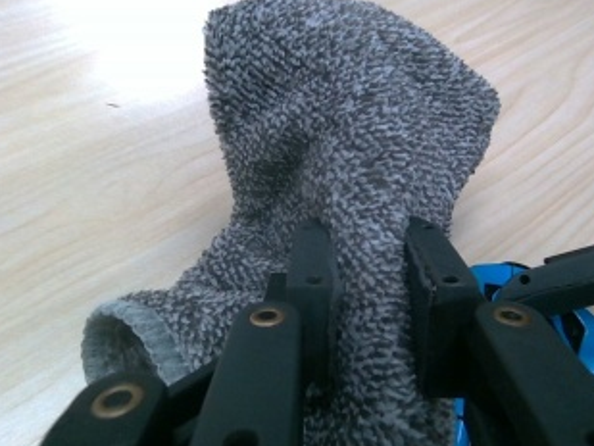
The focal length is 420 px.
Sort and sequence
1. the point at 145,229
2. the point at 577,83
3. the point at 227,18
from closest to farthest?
the point at 227,18 < the point at 145,229 < the point at 577,83

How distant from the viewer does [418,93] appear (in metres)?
0.099

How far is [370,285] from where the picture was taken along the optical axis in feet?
0.265

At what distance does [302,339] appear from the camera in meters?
0.065

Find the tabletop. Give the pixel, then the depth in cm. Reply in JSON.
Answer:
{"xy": [22, 187], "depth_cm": 16.2}

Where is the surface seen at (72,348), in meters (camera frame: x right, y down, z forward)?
(-0.072, 0.040, 0.137)

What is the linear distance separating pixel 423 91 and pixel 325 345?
2.62 inches

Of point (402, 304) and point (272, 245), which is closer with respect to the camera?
point (402, 304)

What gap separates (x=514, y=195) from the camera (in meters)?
0.192

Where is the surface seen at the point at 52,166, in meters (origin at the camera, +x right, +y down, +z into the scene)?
(-0.095, -0.022, 0.168)

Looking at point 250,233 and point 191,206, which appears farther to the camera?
point 191,206

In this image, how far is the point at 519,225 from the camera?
7.24 inches

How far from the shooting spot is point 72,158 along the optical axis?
0.171 m

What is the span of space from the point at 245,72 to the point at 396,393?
7.5cm

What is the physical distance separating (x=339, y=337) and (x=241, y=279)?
1.20 inches

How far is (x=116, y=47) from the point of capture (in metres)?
0.203

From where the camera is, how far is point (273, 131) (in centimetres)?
9.7

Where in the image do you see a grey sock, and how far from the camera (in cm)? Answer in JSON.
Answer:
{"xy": [348, 139], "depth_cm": 9.0}

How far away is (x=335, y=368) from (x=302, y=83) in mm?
62
